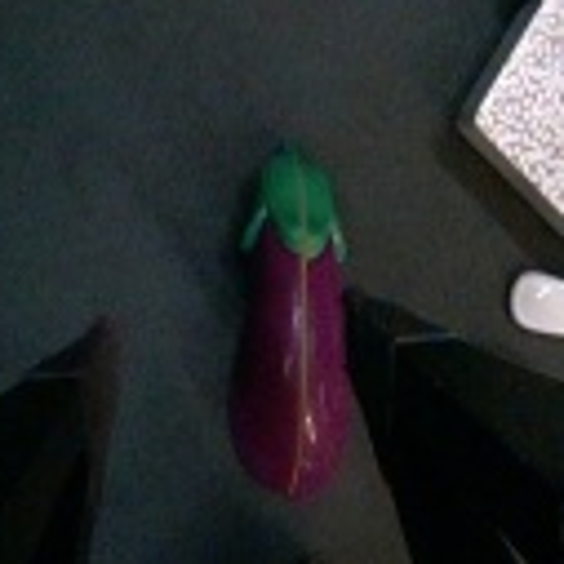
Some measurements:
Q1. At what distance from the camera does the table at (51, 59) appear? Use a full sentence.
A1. Measured from the camera, the table at (51, 59) is 21.6 cm away.

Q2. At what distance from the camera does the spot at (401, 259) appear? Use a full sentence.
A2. Measured from the camera, the spot at (401, 259) is 22.5 cm away.

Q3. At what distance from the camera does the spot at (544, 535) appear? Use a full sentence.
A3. Measured from the camera, the spot at (544, 535) is 8.2 cm away.

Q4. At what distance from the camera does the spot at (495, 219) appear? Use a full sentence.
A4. Measured from the camera, the spot at (495, 219) is 22.4 cm away.

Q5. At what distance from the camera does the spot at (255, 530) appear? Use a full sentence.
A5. Measured from the camera, the spot at (255, 530) is 23.3 cm away.

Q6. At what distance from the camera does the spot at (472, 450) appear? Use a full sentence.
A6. Measured from the camera, the spot at (472, 450) is 9.7 cm away.

